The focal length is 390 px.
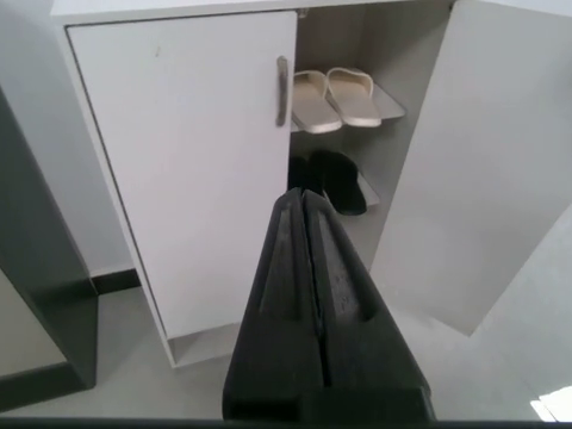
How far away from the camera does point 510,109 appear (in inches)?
20.82

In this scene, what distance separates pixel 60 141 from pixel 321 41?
509mm

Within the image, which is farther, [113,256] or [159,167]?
[113,256]

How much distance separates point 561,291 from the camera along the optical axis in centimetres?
105.2

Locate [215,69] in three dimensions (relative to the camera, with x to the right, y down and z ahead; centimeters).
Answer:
(-7.9, -16.1, 43.1)

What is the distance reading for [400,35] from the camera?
0.615 metres

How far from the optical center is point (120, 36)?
1.244 ft

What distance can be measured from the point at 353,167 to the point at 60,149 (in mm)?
559

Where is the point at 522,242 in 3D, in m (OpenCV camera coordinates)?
(0.374, 0.045, 0.627)

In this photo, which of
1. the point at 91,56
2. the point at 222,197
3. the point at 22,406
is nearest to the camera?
the point at 91,56

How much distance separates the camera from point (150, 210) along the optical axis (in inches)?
20.76

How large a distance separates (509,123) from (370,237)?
0.344 meters

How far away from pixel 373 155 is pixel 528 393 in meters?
0.637

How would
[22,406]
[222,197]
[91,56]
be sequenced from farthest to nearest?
[22,406] > [222,197] > [91,56]

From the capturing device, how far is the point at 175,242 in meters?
0.582

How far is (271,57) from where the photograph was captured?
0.443m

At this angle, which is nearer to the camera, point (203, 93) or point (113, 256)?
point (203, 93)

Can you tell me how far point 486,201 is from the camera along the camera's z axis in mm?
617

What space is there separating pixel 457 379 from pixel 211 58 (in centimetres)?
83.6

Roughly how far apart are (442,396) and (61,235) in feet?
2.848

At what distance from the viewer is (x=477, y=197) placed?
0.621 metres

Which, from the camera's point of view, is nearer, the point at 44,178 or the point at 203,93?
the point at 203,93

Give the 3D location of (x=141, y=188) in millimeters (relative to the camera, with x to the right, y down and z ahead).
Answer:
(-189, -33, 501)
